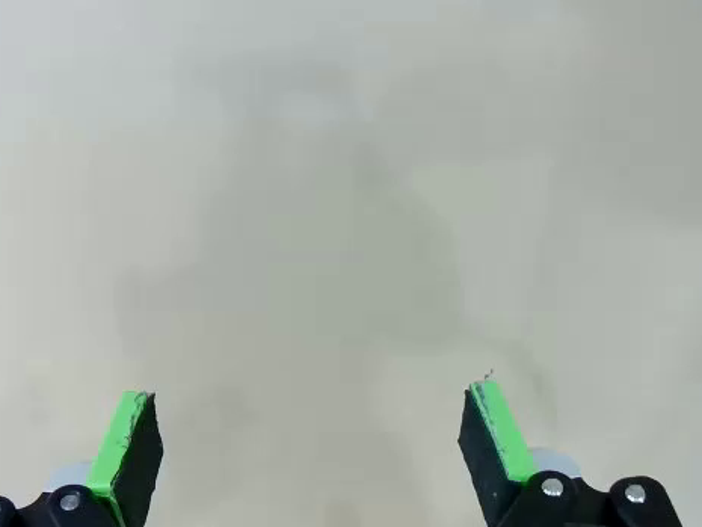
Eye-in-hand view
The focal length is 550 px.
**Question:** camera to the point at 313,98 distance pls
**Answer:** The camera is 251 mm from the point at 313,98.

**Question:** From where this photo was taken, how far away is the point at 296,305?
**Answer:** 242 mm, roughly.

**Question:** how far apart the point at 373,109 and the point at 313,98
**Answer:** 29 mm or so.

